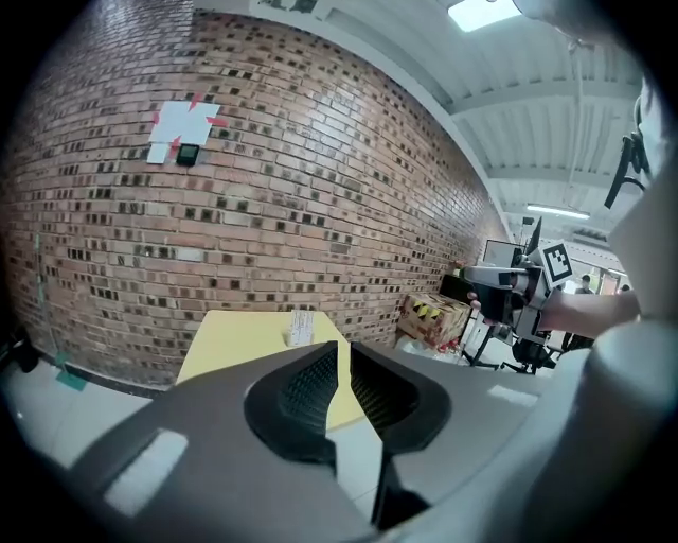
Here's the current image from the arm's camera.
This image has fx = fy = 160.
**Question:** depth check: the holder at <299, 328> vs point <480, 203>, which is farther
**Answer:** Point <480, 203>

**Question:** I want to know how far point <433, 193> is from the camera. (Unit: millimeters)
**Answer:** ~1206 millimeters

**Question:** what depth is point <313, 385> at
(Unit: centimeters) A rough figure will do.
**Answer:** ~8 centimeters

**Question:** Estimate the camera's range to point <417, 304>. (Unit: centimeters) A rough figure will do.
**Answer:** ~121 centimeters

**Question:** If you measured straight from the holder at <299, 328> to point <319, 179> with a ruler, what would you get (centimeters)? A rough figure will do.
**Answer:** ~70 centimeters

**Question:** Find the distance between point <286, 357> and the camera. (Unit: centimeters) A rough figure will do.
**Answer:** ~8 centimeters

